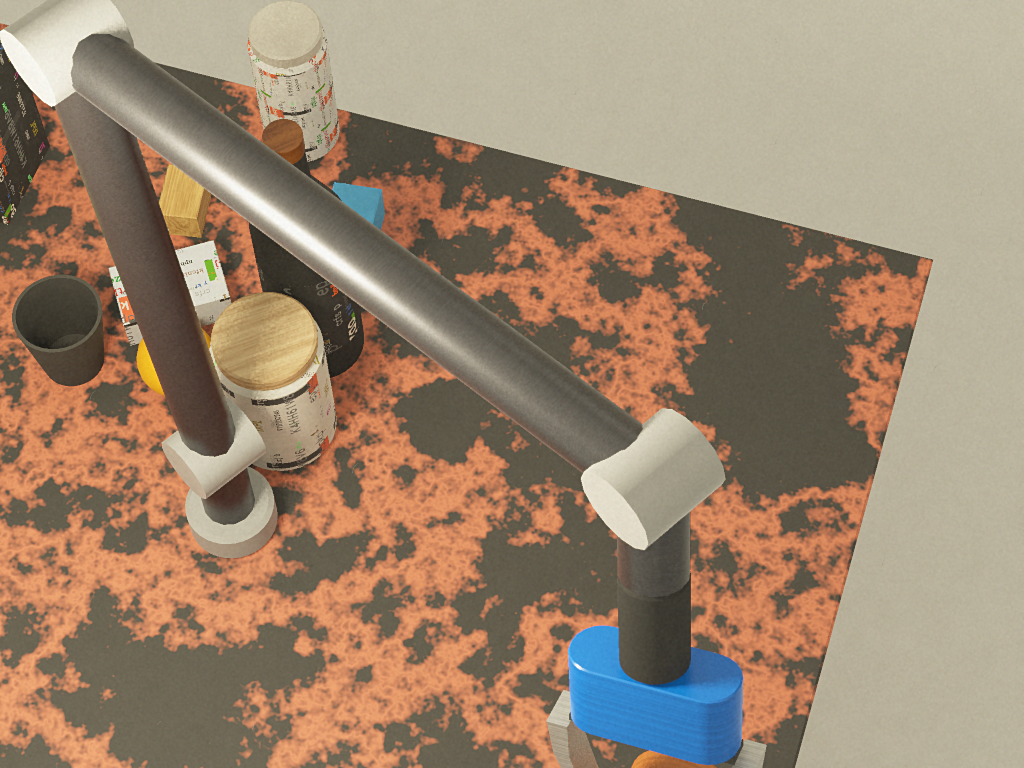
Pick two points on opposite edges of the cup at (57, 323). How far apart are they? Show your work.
Physical span ≈ 9.1 cm
Endpoints: (55, 275), (60, 384)
Span in pixels = √((60 - 55)² + (384 - 275)²) = 109 px
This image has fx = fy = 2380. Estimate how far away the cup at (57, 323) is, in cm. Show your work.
Distance = focal length · physical span / span in pixels = 2380 · 9.1 / 109 = 198.7 cm
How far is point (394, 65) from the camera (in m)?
3.081
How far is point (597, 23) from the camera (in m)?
3.107
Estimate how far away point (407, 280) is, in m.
1.336
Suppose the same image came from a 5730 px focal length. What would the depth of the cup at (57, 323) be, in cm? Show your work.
Distance = focal length · physical span / span in pixels = 5730 · 9.1 / 109 = 478.4 cm
